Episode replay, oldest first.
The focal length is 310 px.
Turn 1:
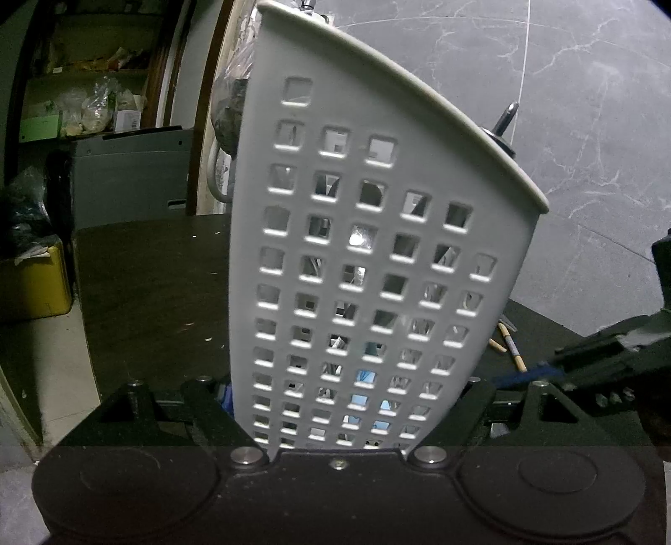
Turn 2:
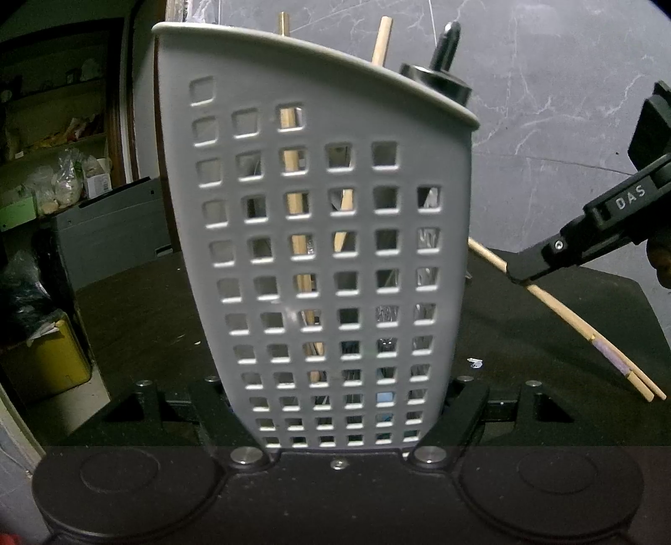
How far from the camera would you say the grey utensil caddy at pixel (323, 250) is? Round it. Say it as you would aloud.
Seven centimetres.
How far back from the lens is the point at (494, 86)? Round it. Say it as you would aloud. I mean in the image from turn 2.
Thirty-five centimetres.
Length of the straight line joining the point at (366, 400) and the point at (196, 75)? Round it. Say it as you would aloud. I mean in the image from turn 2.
Nine centimetres.
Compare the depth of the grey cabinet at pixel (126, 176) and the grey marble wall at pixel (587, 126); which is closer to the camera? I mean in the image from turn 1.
The grey marble wall.
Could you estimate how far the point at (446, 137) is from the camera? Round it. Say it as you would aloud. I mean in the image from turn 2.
Six centimetres.
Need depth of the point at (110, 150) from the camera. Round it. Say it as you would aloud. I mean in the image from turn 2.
One hundred forty centimetres.
